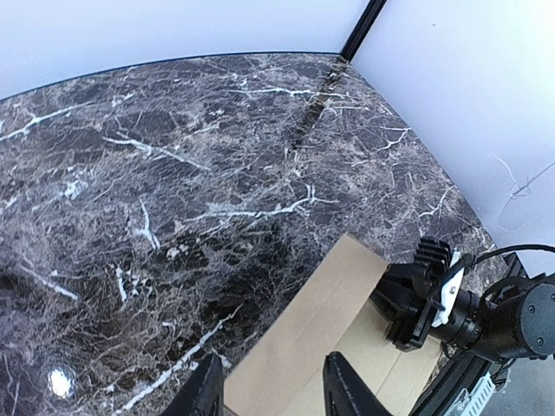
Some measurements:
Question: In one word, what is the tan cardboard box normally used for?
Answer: Storage

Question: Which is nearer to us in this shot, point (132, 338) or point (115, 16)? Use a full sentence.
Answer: Of point (132, 338) and point (115, 16), nearest the camera position is point (132, 338).

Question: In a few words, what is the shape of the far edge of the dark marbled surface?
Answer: Smoothly curved

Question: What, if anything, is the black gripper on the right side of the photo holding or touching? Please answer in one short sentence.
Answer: It is touching the tan cardboard flap.

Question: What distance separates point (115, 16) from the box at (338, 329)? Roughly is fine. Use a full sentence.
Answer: Measured point to point, point (115, 16) and the box at (338, 329) are 0.56 m apart.

